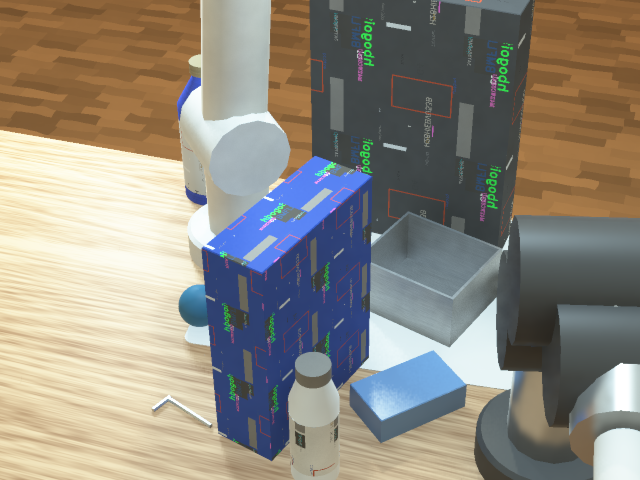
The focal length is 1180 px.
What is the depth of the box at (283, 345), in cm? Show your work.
Real size ≈ 24.3 cm
Edges: (282, 449), (287, 178)
Size in the image = √((287 - 282)² + (449 - 178)²) = 271 px
Depth = focal length × real size / size in the image = 1180 × 24.3 / 271 = 105.8 cm
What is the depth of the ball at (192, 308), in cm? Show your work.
Real size ≈ 3.9 cm
Edges: (190, 286), (194, 325)
Size in the image = √((194 - 190)² + (325 - 286)²) = 39 px
Depth = focal length × real size / size in the image = 1180 × 3.9 / 39 = 118.0 cm
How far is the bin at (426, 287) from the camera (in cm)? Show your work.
Real size ≈ 11.7 cm
Edges: (410, 329), (450, 228)
Size in the image = √((450 - 410)² + (329 - 228)²) = 109 px
Depth = focal length × real size / size in the image = 1180 × 11.7 / 109 = 126.7 cm
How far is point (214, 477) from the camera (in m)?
1.033
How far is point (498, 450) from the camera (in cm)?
100.8
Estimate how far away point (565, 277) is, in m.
0.821
